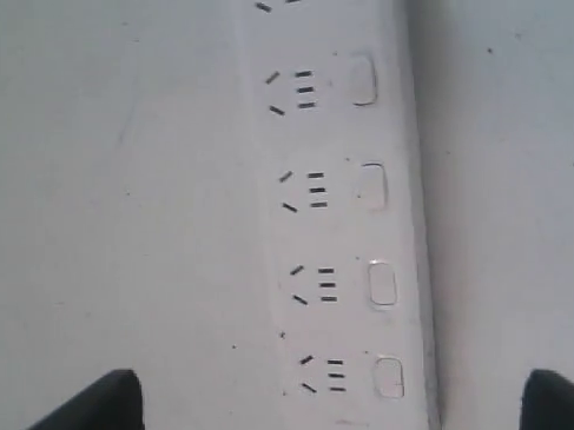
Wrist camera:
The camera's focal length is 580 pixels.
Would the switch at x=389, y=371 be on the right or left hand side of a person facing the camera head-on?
left
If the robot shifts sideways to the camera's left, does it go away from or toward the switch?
away from
